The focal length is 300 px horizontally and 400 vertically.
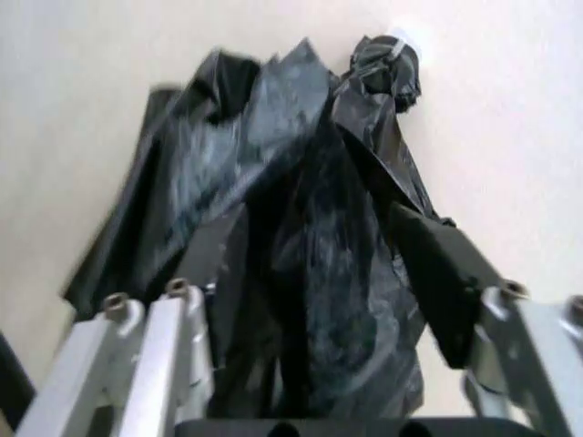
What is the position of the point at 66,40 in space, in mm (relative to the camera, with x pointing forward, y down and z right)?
(427, -197, -323)

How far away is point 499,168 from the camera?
34.0cm

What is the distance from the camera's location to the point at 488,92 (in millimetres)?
344

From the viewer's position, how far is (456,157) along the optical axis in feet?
1.139

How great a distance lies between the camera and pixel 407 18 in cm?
35.9

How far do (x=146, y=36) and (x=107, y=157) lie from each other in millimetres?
137

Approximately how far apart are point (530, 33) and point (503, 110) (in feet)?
0.237

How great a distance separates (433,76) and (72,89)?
0.491 metres

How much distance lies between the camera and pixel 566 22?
1.091ft

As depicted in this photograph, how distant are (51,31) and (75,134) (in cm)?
12.4

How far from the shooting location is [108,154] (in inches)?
16.23

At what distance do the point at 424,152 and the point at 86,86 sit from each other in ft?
1.524

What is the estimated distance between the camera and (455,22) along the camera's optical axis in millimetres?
351

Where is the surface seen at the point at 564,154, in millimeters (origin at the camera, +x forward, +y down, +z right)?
(330, -56, 311)

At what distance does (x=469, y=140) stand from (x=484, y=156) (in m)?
0.021

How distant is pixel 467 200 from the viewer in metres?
0.344

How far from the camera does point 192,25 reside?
39.9cm

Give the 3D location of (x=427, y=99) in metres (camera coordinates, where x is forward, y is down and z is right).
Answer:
(0.354, -0.109, 0.167)
